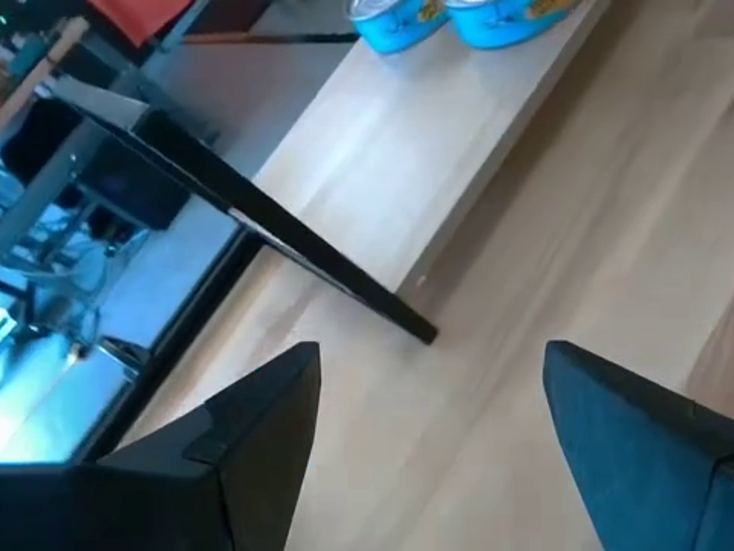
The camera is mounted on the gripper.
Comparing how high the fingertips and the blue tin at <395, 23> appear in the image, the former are lower.
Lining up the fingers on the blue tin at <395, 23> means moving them 1.0 cm left and 10.4 cm up.
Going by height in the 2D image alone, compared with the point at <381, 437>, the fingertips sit higher.
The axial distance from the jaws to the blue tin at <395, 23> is 27.5 cm.
